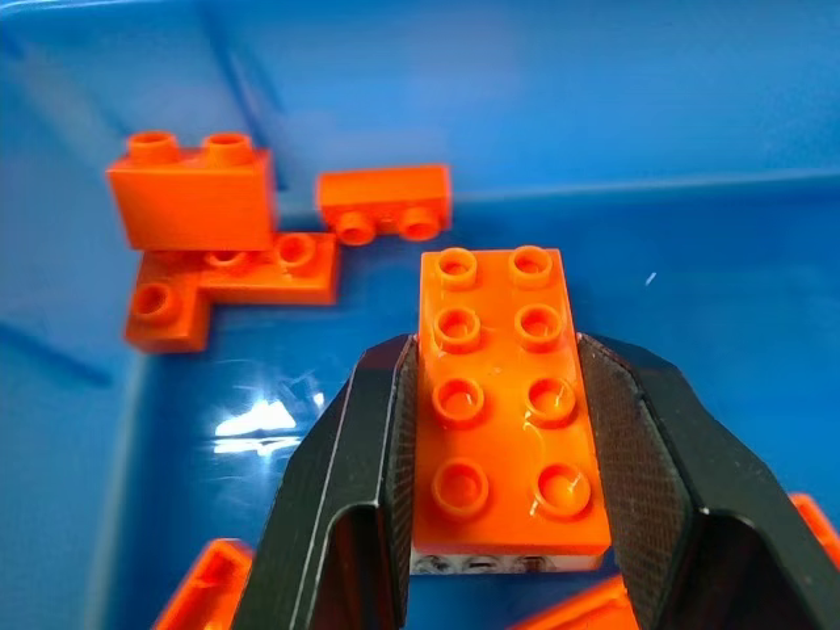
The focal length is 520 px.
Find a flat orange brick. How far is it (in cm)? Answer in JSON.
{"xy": [505, 395], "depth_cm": 9.7}
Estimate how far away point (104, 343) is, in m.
0.12
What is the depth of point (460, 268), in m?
0.12
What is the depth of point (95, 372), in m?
0.11
